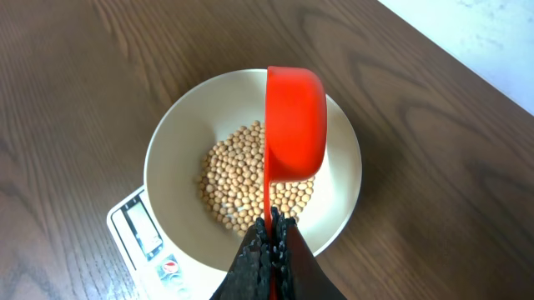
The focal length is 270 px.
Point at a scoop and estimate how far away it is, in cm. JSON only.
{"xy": [295, 98], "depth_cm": 10.6}
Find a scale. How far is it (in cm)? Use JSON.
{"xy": [171, 276], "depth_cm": 25.8}
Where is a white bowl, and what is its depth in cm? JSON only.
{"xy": [223, 104], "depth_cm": 26.2}
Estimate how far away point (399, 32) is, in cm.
37.6
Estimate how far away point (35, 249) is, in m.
0.292
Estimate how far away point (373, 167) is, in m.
0.305
